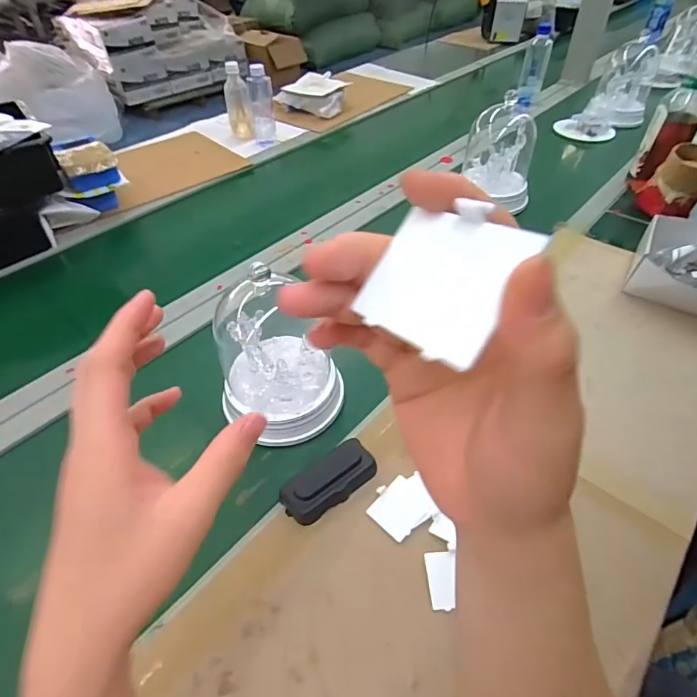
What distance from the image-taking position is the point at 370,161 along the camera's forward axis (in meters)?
1.399

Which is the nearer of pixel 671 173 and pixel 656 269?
pixel 656 269

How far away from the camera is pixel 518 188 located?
0.917m

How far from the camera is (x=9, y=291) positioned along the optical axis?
832 millimetres

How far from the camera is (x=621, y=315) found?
0.657m

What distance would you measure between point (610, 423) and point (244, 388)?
18.04 inches

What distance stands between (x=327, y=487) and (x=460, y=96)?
2.150 metres

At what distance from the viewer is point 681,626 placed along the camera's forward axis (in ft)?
2.266

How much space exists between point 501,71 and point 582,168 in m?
0.805

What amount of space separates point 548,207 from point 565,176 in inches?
4.73

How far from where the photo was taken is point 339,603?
16.26 inches

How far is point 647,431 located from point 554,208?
1.289 m

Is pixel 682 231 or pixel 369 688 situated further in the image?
pixel 682 231

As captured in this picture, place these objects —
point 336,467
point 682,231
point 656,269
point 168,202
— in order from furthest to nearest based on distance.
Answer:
point 168,202 > point 682,231 > point 656,269 > point 336,467

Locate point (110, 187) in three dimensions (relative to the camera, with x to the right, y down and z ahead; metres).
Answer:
(-0.480, -0.324, 0.901)

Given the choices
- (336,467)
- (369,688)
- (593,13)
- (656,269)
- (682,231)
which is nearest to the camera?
(369,688)

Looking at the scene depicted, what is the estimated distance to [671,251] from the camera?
2.391 ft

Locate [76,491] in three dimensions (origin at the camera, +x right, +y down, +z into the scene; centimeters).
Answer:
(-12.4, 6.5, 20.4)

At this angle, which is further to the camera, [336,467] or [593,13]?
[593,13]

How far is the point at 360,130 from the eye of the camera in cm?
135.0

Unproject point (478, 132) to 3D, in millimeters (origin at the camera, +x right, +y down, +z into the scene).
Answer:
(260, -432, 896)

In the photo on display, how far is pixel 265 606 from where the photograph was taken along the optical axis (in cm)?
41.5

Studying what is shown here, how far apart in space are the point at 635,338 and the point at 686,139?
22.38 inches
